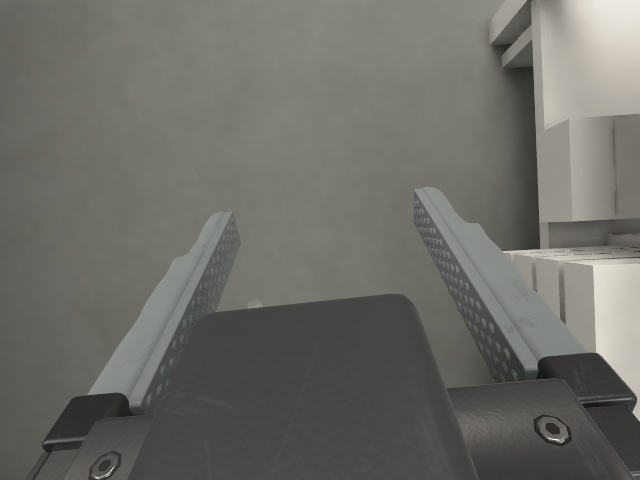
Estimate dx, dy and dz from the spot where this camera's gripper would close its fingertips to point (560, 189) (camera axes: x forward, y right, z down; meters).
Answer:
(0.658, 0.540, -0.103)

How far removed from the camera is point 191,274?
0.400 feet

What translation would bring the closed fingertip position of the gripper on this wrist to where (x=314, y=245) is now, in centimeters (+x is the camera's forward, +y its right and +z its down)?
(104.5, -2.0, 2.9)

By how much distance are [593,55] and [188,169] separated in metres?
1.180

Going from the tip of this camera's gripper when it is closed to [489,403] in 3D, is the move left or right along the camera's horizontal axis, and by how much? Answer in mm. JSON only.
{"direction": "right", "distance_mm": 25}

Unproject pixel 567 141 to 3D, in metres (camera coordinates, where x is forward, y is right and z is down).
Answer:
(0.793, 0.535, -0.213)

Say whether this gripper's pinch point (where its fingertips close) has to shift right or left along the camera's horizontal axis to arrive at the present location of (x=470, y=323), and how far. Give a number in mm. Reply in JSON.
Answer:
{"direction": "right", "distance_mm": 41}

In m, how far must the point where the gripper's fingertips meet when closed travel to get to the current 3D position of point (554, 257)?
0.694

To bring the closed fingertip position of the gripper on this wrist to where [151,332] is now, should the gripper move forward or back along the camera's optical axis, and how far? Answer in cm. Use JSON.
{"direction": "back", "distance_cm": 7.0}

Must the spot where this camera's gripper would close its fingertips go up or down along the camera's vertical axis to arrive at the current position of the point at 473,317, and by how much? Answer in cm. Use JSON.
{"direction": "down", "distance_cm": 3.2}

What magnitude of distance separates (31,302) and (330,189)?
1.107m

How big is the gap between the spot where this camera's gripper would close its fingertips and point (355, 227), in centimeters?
104.3

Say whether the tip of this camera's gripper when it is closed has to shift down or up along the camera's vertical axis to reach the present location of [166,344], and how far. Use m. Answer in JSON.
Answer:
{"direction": "down", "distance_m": 0.038}

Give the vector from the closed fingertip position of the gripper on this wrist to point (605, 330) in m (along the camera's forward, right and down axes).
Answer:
(0.391, 0.434, 0.149)

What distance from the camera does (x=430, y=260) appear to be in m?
1.194

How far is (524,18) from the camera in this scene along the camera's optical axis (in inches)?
40.00

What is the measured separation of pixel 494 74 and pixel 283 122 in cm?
69.0

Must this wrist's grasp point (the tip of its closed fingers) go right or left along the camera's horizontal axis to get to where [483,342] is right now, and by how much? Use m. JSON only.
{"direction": "right", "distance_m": 0.041}

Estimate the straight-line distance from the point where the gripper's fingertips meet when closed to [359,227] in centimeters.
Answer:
104.3

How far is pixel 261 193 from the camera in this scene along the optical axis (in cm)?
121.7
